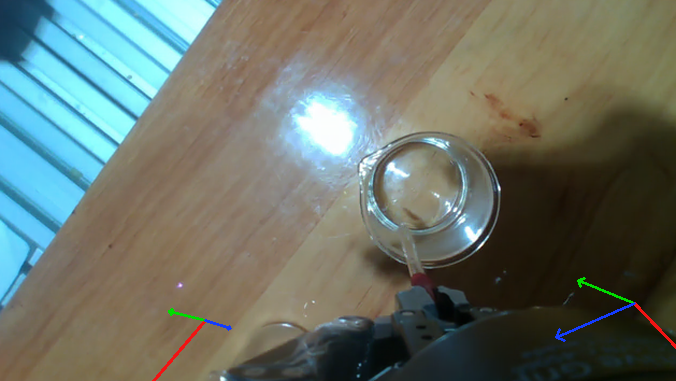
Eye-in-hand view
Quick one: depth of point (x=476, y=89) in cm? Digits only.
37.2
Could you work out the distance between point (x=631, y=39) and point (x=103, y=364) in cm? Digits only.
49.1
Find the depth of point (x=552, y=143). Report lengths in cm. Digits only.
37.0
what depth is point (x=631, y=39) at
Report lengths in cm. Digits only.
36.0
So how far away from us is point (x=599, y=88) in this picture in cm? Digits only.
36.5
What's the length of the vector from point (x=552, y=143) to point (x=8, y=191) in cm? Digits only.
44.2
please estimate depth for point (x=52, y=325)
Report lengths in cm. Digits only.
41.3
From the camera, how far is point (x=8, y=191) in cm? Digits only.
41.0
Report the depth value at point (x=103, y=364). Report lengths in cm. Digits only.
41.2
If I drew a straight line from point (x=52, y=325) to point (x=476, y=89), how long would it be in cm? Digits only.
39.7
